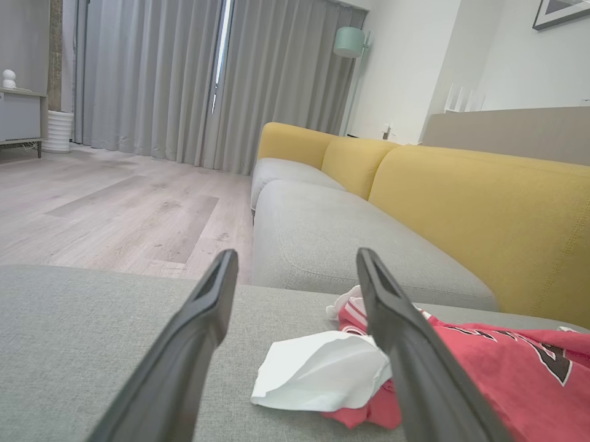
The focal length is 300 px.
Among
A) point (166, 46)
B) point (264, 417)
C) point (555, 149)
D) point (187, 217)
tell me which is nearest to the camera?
point (264, 417)

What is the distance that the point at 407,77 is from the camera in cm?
217.2

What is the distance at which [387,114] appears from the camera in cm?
239.1

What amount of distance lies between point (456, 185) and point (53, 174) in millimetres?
2427

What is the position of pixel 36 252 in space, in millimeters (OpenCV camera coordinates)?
(-936, 114, 1058)

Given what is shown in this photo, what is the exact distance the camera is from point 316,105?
11.671 ft

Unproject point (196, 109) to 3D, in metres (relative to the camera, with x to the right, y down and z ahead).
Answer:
(-1.096, -1.241, 3.395)

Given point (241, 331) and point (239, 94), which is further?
point (239, 94)

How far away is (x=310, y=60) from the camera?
11.219 feet

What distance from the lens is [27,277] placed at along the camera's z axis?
1.180ft

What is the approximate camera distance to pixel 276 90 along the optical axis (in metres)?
3.46

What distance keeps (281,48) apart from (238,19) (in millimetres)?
530

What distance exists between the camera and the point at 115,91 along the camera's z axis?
3.23 m

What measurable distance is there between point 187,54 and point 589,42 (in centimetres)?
328.9

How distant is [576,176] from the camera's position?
68.0cm

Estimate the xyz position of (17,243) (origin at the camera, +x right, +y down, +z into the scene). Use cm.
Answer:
(-103.6, 8.3, 108.6)

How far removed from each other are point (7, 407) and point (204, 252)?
1.18 metres

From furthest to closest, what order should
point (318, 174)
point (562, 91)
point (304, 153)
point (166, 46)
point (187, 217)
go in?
point (166, 46)
point (304, 153)
point (318, 174)
point (187, 217)
point (562, 91)

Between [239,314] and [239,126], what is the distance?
3417 millimetres

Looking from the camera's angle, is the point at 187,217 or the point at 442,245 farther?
the point at 187,217

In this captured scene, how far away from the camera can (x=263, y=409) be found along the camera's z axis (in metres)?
0.23

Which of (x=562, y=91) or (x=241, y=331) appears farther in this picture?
(x=562, y=91)

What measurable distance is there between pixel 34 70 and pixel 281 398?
3.52 metres
